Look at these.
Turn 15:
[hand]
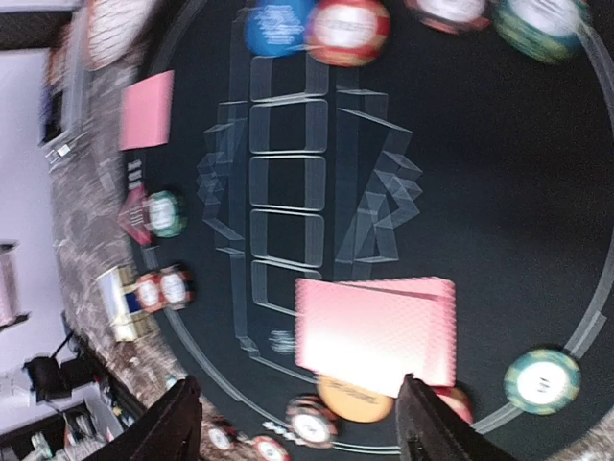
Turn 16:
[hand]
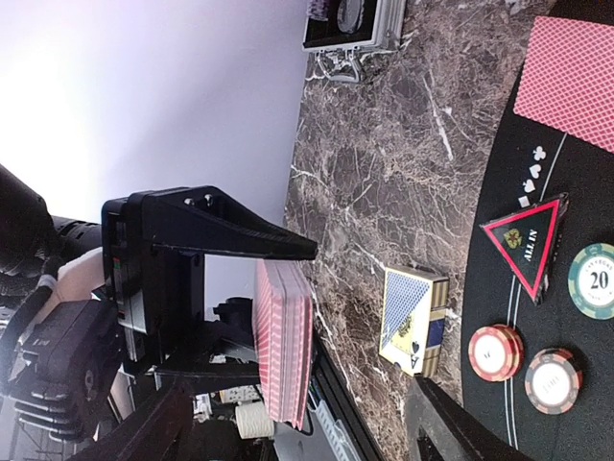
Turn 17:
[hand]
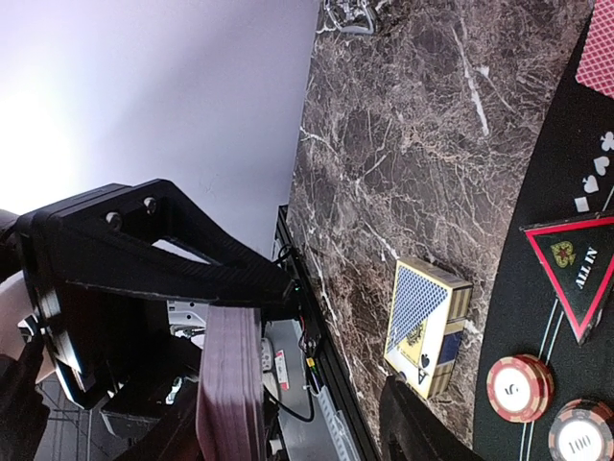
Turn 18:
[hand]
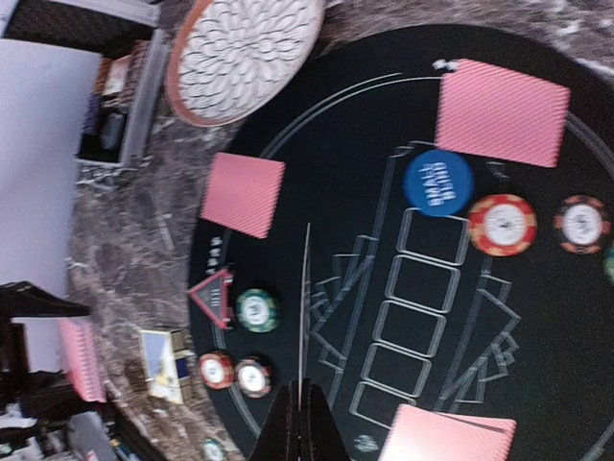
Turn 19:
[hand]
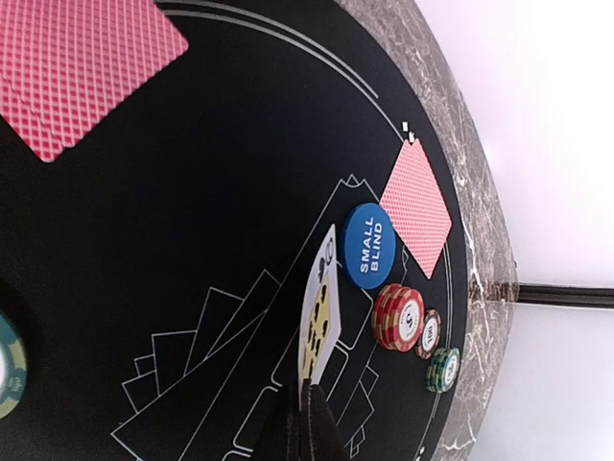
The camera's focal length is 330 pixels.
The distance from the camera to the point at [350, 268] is 17 cm.
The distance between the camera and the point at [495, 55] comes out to 28 cm.
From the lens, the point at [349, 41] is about 18 cm away.
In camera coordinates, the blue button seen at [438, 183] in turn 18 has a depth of 22 cm.
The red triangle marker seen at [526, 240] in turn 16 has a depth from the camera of 17 cm.
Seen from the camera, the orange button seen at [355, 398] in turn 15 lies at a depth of 20 cm.
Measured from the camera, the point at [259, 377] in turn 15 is 25 cm away.
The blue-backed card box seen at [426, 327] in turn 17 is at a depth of 21 cm.
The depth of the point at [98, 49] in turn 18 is 46 cm.
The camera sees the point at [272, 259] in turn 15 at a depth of 22 cm.
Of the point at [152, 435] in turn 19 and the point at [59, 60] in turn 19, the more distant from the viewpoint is the point at [152, 435] in turn 19.
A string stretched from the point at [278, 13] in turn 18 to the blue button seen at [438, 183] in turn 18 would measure 24 cm.
